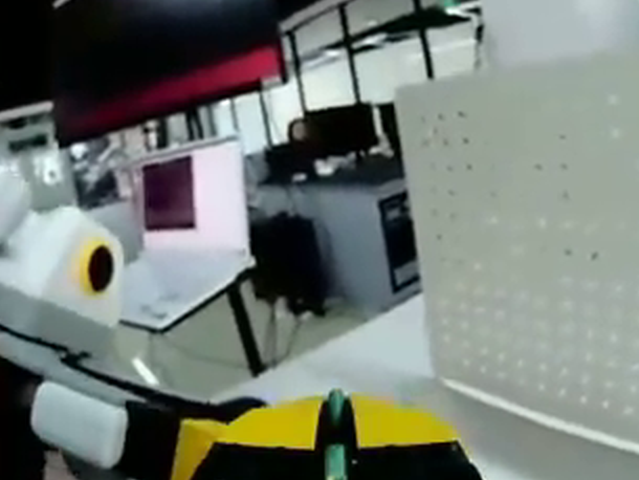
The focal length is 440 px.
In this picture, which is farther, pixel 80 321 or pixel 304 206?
pixel 304 206

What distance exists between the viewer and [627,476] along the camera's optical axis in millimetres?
296

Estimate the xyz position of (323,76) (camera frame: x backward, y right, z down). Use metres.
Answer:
(-5.036, 0.043, -1.936)

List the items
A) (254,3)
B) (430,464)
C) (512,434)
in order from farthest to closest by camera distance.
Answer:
1. (254,3)
2. (512,434)
3. (430,464)

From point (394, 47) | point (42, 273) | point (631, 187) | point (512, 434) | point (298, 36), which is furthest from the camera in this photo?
point (298, 36)

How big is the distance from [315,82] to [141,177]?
4.592 metres

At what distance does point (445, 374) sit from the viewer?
0.531 metres

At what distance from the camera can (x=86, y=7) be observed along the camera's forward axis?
0.731 m

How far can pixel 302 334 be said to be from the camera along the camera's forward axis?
255.7cm

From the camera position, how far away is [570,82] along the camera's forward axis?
0.295m

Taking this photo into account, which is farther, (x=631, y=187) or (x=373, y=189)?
(x=373, y=189)

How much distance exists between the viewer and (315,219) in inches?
108.65

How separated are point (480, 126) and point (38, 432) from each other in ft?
1.312

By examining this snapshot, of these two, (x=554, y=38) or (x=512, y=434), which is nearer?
(x=512, y=434)

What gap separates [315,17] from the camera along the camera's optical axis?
4.830m

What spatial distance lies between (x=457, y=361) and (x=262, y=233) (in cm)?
245.7

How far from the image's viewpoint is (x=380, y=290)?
261.3 centimetres

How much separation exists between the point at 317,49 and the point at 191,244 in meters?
4.678

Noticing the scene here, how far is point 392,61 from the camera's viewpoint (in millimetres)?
4182

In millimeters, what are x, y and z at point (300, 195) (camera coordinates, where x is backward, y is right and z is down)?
(-2788, -119, -275)

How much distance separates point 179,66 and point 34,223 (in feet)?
2.014

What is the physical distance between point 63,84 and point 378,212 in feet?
6.170

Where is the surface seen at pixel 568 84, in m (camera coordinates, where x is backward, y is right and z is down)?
(-0.298, 0.199, -0.119)
